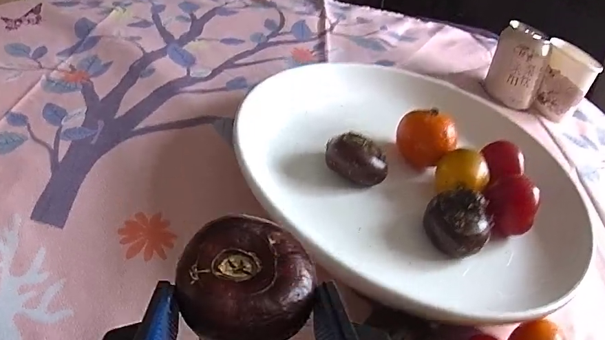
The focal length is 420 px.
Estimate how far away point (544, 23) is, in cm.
104.7
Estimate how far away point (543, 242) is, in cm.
23.4
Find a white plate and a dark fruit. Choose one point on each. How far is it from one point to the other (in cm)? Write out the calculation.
White plate: at (366, 235), depth ≈ 23.1 cm
Dark fruit: at (243, 272), depth ≈ 10.9 cm
Difference across the image ≈ 6.9 cm
Depth difference = 23.1 − 10.9 = 12.2 cm
Distance = √(difference across the image² + depth difference²) = √(6.9² + 12.2²) = 14.0 cm
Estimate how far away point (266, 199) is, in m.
0.200
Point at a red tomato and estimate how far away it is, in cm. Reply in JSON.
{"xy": [511, 197], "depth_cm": 22.2}
